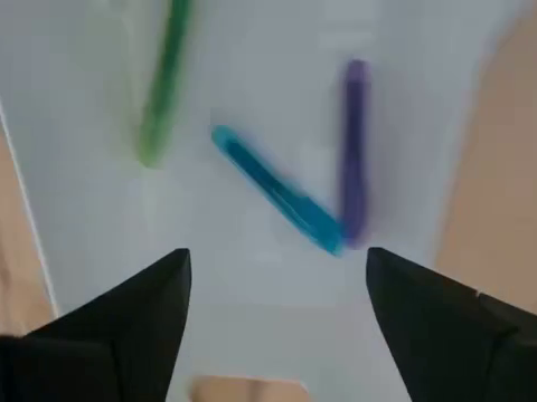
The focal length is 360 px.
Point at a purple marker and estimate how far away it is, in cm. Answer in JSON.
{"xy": [356, 89], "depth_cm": 15.9}
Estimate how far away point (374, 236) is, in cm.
19.2
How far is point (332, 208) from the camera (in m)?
0.186
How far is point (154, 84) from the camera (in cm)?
16.6
